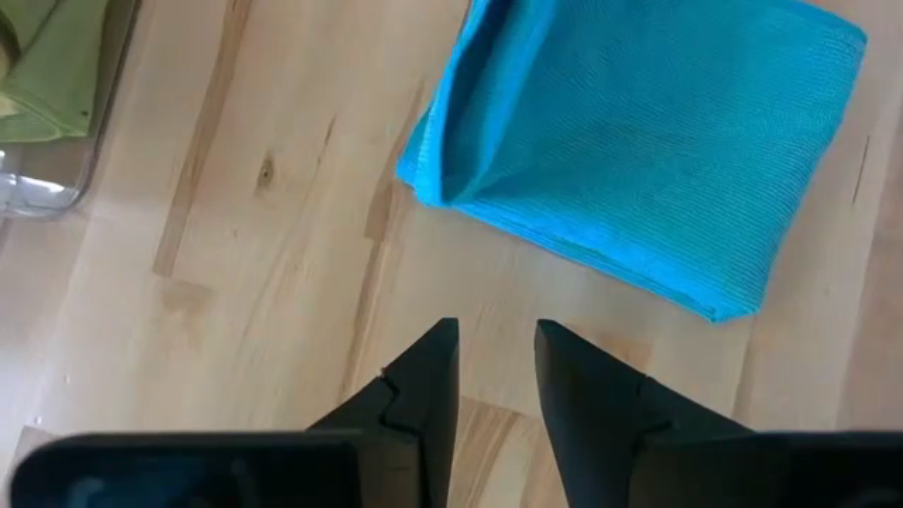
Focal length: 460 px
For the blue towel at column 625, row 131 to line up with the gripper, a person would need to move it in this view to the left.
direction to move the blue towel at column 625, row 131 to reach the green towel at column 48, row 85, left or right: left
